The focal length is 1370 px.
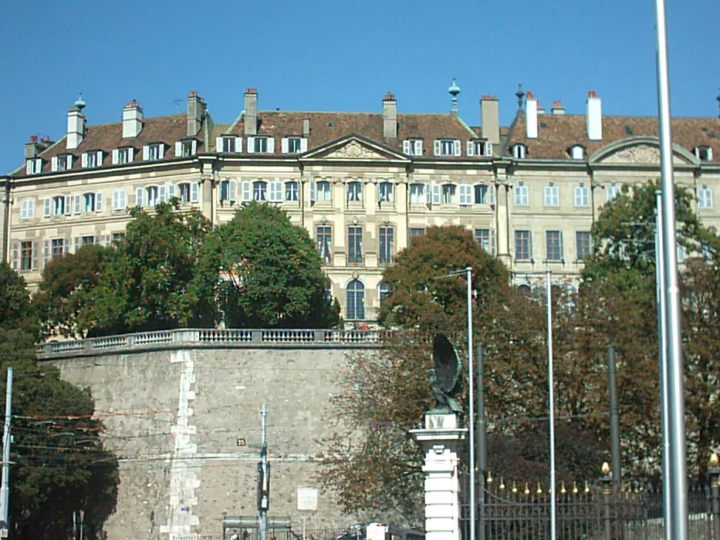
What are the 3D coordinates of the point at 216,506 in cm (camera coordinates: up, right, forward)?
(-1231, -747, 7090)

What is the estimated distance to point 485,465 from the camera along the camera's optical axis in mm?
30924

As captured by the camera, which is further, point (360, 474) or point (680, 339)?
point (360, 474)

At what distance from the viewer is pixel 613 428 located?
28.9m

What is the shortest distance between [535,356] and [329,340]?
83.2 feet

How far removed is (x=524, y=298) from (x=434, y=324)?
3745 millimetres

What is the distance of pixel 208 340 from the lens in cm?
7341

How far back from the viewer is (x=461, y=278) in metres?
77.0

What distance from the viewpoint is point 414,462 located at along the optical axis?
51.9m

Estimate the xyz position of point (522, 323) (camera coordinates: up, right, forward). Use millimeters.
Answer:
(-1987, 5992, 50783)

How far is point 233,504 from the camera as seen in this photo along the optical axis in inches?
2792

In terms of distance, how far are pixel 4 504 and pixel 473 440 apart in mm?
20349

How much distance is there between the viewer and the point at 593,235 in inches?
3125

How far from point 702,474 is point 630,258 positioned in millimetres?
32058

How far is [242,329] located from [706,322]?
3657cm

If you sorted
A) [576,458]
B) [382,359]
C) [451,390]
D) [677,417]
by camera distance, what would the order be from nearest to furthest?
1. [677,417]
2. [451,390]
3. [576,458]
4. [382,359]

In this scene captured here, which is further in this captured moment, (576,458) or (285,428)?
(285,428)

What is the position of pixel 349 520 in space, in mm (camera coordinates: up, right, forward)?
(-12687, -511, 69221)

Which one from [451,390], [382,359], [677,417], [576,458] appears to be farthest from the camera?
[382,359]

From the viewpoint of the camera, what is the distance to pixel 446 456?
28066mm

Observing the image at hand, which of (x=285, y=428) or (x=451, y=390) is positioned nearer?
(x=451, y=390)

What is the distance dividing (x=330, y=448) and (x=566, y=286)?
12.9 meters

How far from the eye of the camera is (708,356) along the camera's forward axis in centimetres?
4663
